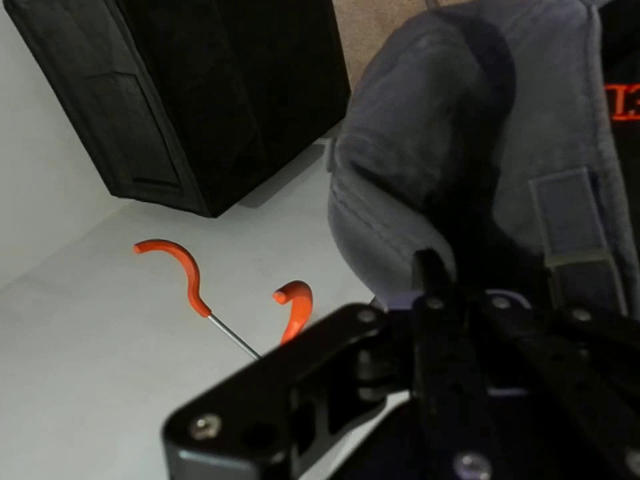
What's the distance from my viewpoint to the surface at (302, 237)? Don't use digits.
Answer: One hundred thirty-six centimetres
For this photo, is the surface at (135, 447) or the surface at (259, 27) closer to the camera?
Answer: The surface at (135, 447)
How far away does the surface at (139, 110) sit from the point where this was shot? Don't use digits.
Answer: One hundred thirty-two centimetres
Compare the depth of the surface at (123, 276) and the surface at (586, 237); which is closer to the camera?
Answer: The surface at (586, 237)
